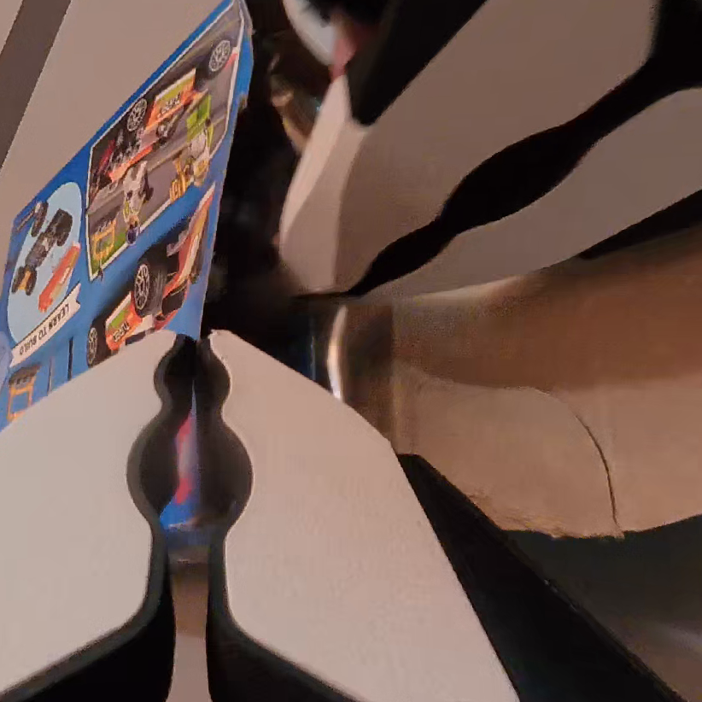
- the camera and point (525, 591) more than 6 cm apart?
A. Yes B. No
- A. Yes
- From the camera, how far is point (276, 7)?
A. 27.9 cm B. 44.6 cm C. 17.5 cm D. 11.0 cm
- C. 17.5 cm
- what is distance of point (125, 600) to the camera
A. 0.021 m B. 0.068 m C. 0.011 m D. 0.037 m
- B. 0.068 m
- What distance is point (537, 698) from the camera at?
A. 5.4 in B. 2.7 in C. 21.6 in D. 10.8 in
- B. 2.7 in
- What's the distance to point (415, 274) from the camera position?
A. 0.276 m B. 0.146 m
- B. 0.146 m
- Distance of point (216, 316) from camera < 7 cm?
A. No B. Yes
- A. No
